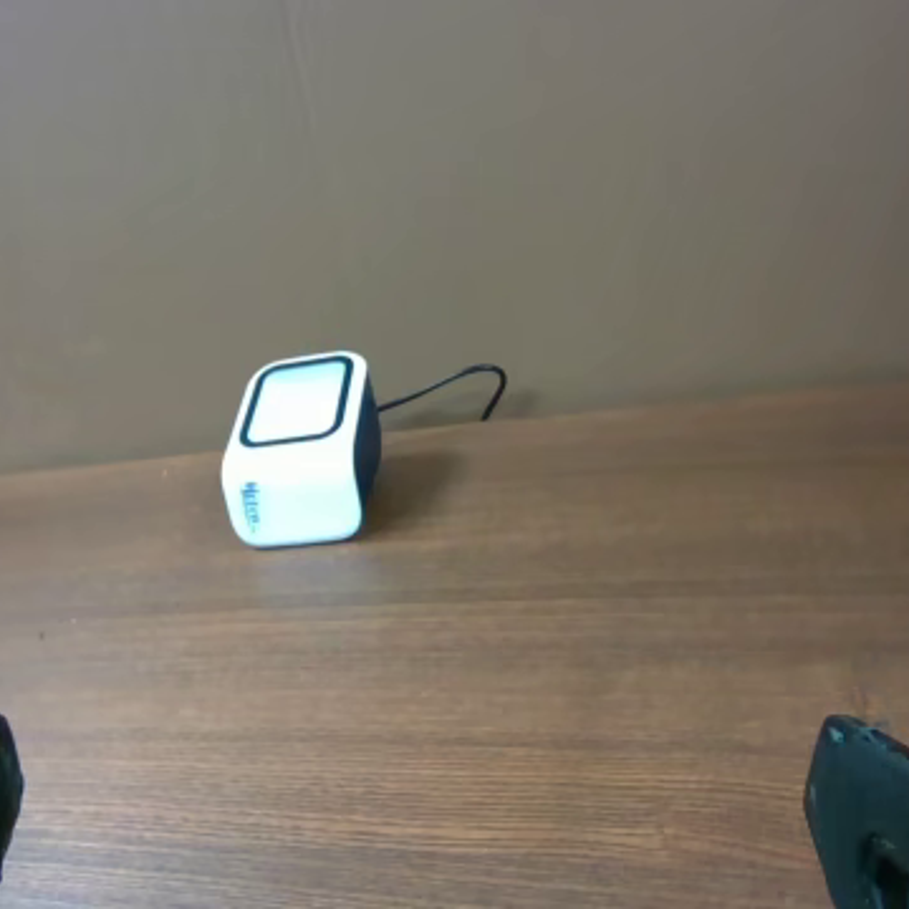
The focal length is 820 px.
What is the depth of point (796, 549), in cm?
41.6
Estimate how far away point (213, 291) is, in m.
0.661
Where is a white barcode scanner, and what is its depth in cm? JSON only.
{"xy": [306, 433], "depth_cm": 52.1}
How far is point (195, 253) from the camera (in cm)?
64.8
